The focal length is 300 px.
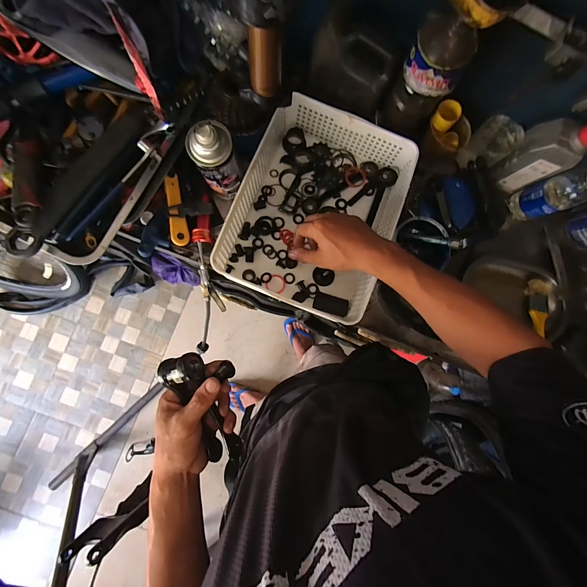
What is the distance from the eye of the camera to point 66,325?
1.298 m

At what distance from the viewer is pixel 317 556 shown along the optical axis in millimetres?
212

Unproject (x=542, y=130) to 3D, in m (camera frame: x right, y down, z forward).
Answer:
(0.406, -0.266, 0.485)

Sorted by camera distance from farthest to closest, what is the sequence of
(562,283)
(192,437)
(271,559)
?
(562,283)
(192,437)
(271,559)

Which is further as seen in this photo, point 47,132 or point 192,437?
point 47,132

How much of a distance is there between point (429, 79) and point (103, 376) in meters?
1.510

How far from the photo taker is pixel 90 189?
17.25 inches

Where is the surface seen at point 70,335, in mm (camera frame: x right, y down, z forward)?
(-972, 182, 1298)

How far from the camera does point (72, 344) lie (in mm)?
1298

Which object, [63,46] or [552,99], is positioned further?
[552,99]

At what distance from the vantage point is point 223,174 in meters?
0.438

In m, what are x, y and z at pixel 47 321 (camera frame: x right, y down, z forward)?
(-1.065, 0.121, 1.290)

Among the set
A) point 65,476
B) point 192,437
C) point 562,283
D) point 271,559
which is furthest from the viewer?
point 65,476

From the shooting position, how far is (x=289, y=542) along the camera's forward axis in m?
0.235

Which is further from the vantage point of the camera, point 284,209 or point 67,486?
point 67,486

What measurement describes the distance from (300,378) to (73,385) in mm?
1210

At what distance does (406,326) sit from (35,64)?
2.341ft

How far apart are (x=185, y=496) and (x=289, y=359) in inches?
40.04

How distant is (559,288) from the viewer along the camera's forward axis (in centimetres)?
58.8

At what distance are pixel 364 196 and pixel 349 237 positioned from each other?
192mm

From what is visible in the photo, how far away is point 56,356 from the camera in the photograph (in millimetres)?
1283

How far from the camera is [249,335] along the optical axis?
1375 millimetres

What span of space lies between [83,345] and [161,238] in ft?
3.609
